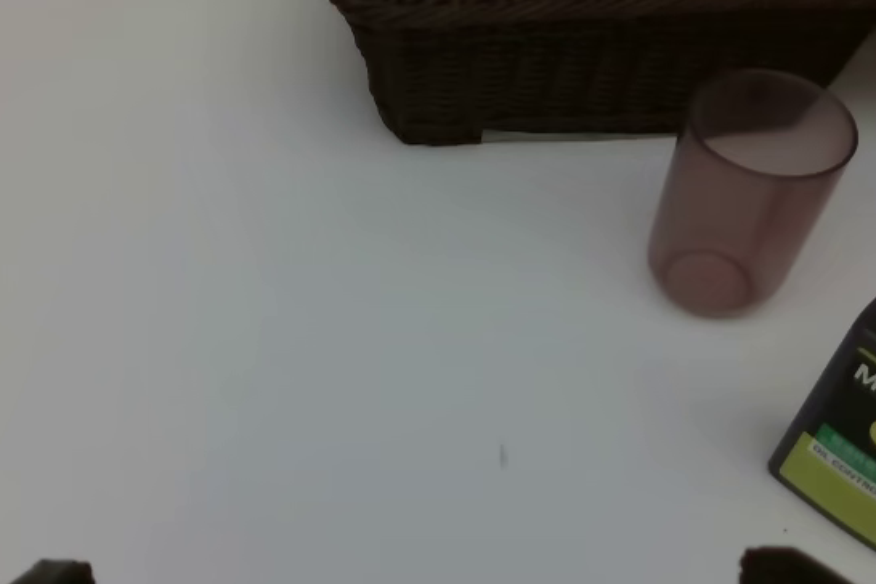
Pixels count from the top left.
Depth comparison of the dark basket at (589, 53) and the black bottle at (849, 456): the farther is the dark basket.
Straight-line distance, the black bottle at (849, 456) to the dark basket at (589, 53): 24.0 centimeters.
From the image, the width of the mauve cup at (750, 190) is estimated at 6.7 centimeters.
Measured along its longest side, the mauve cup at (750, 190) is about 11.5 centimeters.
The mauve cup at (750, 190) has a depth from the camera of 41.0 centimeters.
